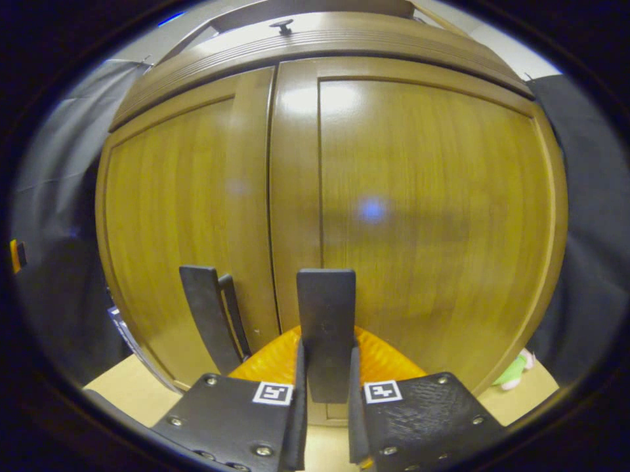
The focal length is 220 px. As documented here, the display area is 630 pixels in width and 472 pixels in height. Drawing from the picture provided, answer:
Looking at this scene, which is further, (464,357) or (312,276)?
(464,357)

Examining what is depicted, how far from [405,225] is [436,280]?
52mm

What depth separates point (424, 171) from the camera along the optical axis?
11.6 cm

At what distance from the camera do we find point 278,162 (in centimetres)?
13.0

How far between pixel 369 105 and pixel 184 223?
0.175m

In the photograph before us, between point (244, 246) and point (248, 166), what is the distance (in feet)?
0.205

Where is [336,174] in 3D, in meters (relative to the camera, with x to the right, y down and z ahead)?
(0.013, -0.044, 0.126)

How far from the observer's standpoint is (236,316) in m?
0.148

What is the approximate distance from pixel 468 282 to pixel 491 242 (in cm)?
3.9

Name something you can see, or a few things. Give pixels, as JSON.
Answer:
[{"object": "small green toy", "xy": [512, 372]}]

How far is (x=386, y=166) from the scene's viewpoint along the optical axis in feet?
0.394

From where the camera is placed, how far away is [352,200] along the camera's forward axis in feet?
0.416

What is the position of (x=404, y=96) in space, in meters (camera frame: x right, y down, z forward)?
(0.061, -0.115, 0.109)

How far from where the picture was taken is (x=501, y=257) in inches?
4.48

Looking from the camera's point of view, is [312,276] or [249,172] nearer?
[312,276]

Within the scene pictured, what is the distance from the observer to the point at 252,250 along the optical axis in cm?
14.2

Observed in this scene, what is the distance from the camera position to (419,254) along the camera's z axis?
12.6 centimetres

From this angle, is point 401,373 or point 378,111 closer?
point 401,373
